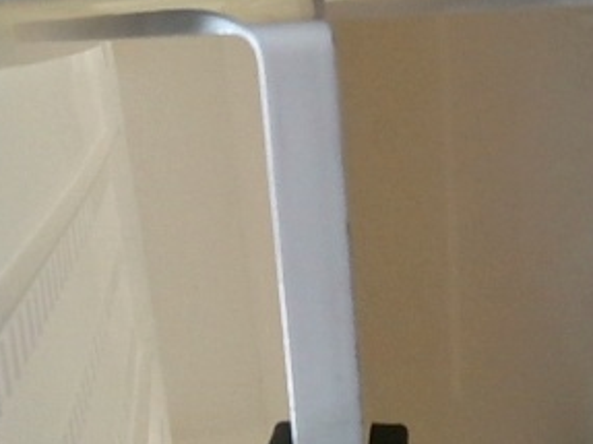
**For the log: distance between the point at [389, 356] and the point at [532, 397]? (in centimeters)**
5.6 cm

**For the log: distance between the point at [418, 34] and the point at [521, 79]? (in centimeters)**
4.8 cm

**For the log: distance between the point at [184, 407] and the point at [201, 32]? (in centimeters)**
38.8 cm

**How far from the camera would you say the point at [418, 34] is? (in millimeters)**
241 mm

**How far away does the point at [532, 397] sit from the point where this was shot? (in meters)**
0.225 m

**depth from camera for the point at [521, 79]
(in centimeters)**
20.2 cm

